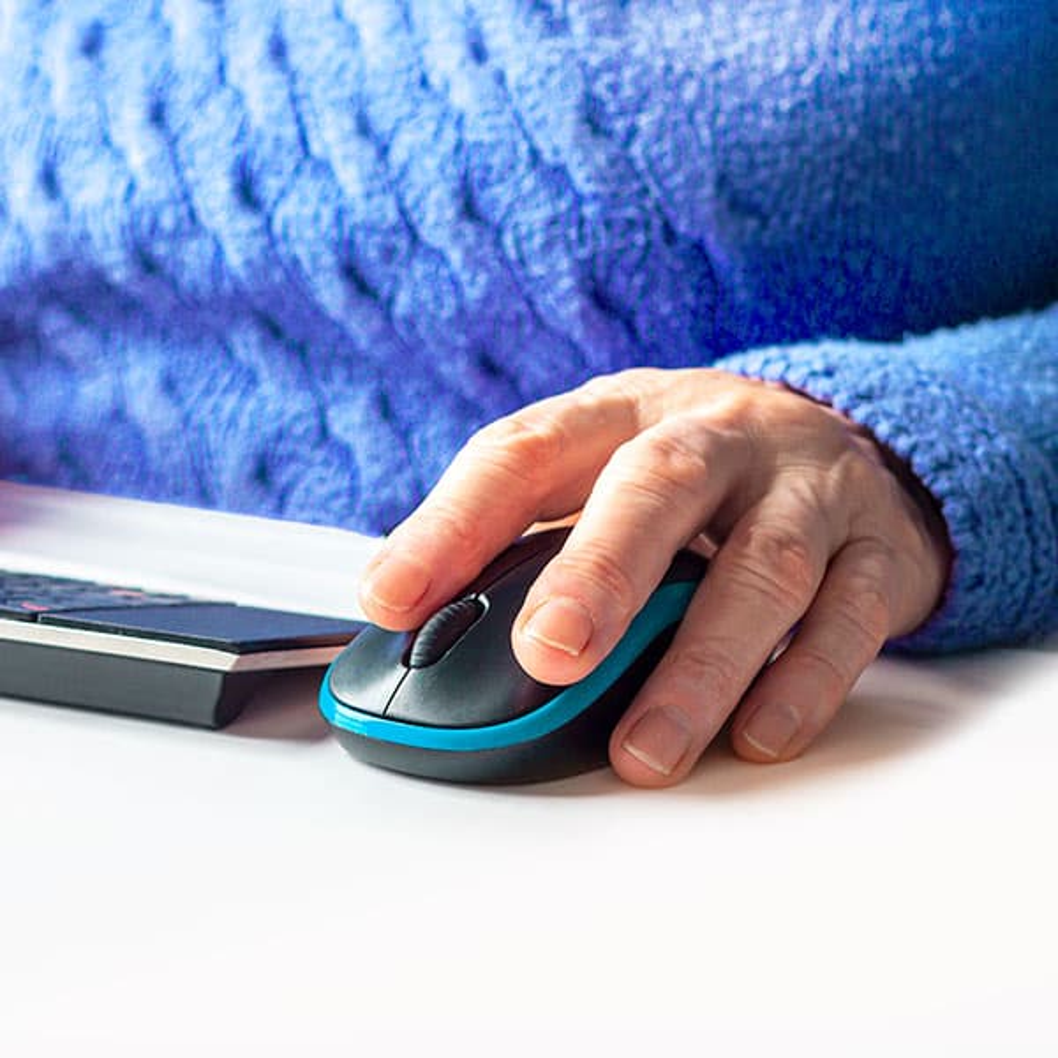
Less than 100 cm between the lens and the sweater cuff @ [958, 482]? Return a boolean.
true
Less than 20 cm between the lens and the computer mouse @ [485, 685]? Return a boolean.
false
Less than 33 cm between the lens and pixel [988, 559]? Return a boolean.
false
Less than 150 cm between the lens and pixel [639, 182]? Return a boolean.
true
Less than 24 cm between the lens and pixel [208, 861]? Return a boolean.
false
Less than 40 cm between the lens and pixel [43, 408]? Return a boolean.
false
